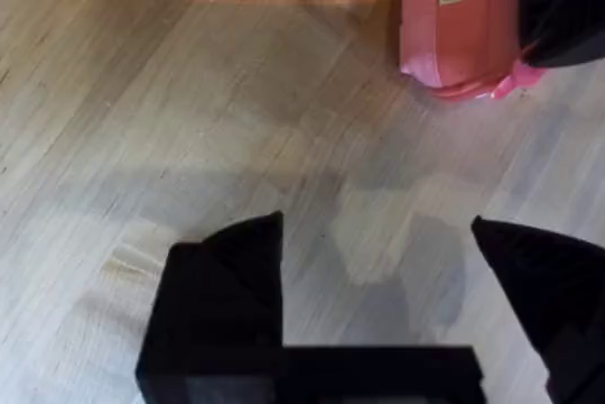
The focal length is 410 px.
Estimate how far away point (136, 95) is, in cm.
23.9
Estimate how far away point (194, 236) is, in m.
0.237
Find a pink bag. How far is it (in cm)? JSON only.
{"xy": [457, 46], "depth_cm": 22.4}
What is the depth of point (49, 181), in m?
0.226
